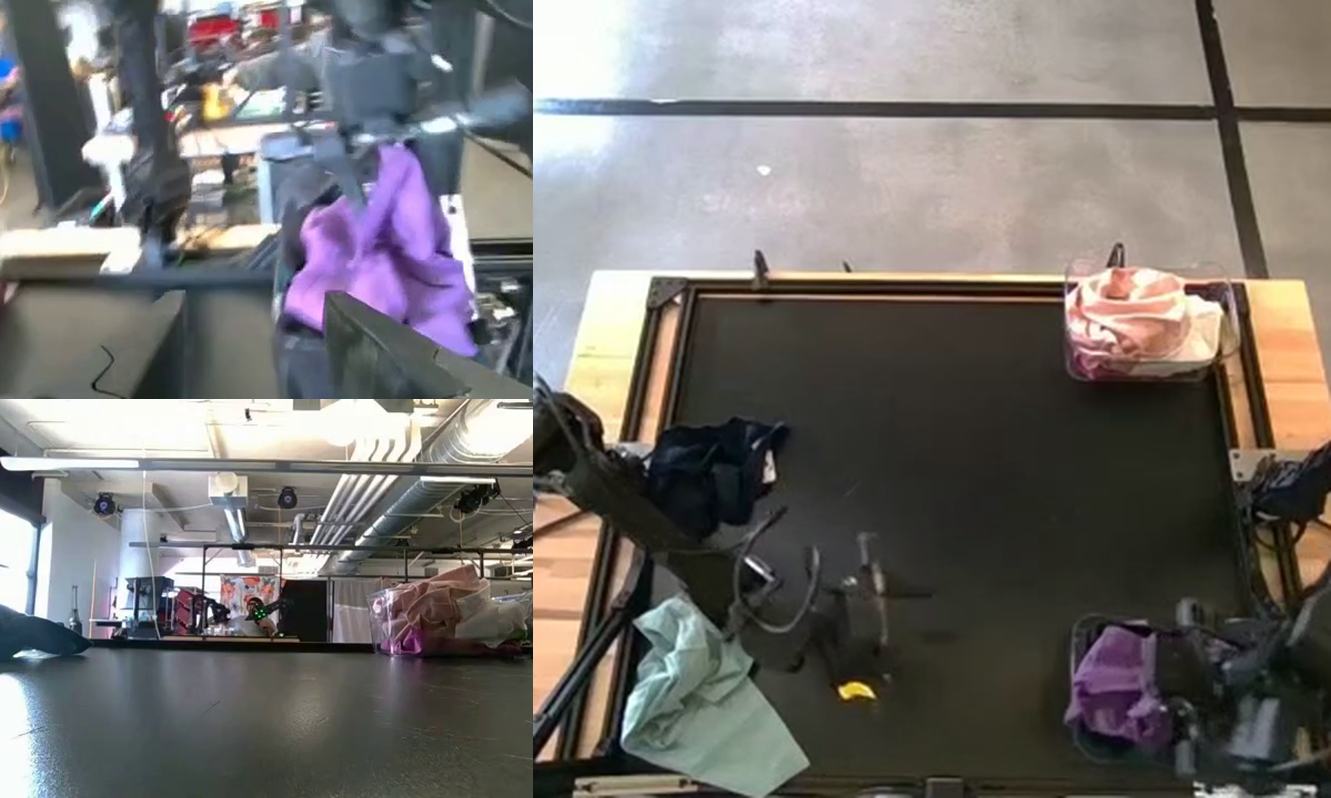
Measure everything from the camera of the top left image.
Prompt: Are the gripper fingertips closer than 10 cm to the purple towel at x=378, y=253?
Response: no

